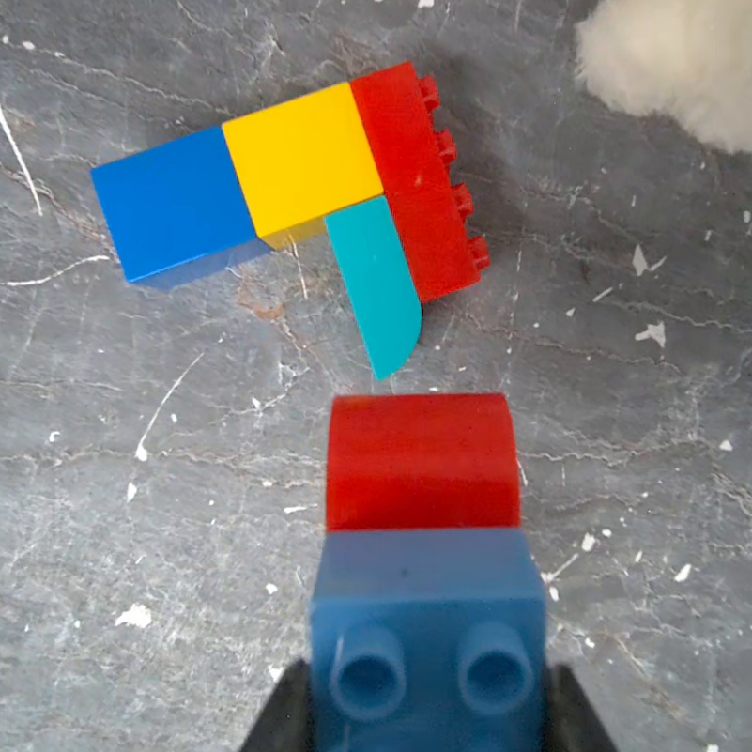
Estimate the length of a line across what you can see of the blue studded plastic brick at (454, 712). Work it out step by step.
Physical size ≈ 2.9 cm
Opposite edges: (314, 712), (542, 712)
Size in the image = 542 − 314 = 228 px
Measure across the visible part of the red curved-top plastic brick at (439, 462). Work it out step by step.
Physical size ≈ 2.9 cm
Opposite edges: (327, 464), (517, 461)
Size in the image = √((517 − 327)² + (464 − 461)²) = 190 px
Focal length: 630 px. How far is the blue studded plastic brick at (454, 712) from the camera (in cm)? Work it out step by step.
Depth = focal length × physical size / size in the image = 630 × 2.9 / 228 = 8.0 cm
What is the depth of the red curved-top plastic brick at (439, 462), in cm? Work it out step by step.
Depth = focal length × physical size / size in the image = 630 × 2.9 / 190 = 9.6 cm
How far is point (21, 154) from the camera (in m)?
0.20
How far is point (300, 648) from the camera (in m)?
0.21
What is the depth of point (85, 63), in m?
0.20
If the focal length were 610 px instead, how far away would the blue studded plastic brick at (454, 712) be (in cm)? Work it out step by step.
Depth = focal length × physical size / size in the image = 610 × 2.9 / 228 = 7.8 cm
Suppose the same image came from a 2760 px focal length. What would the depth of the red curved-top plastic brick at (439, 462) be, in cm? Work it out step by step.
Depth = focal length × physical size / size in the image = 2760 × 2.9 / 190 = 42.1 cm
